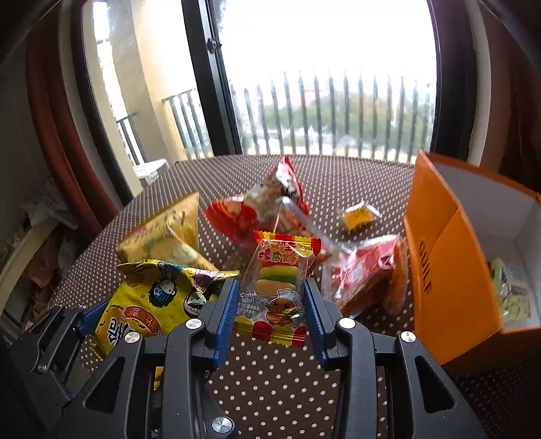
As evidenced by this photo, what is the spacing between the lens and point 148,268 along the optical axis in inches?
4.32

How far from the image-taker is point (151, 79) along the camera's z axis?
1.477 meters

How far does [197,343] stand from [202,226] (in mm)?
264

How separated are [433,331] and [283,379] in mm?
129

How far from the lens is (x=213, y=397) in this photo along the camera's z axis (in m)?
0.135

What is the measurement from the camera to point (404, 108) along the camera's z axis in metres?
0.443

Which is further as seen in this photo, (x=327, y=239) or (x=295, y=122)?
(x=295, y=122)

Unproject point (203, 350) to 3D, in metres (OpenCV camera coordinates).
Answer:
(-0.024, 0.043, 0.066)

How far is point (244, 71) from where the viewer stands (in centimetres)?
50.4

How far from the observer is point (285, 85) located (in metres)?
0.516

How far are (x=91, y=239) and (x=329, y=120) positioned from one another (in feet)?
4.051

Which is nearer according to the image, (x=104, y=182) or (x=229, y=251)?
(x=229, y=251)

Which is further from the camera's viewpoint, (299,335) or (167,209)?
(167,209)

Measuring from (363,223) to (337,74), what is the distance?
47.7 centimetres

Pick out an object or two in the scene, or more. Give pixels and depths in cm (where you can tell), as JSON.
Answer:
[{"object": "open orange box", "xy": [450, 270]}, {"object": "red bag", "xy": [237, 216], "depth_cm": 24.8}, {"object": "pale green packet", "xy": [511, 294]}, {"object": "brown dotted tablecloth", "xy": [277, 375], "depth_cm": 14.9}, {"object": "big yellow bag", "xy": [162, 233], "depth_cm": 19.4}, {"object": "small burger-gummy packet", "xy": [276, 287], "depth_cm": 10.9}]

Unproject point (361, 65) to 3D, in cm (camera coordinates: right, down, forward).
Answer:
(25.5, -46.6, 40.0)

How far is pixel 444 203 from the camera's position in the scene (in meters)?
0.131

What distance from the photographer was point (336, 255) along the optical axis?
8.37 inches
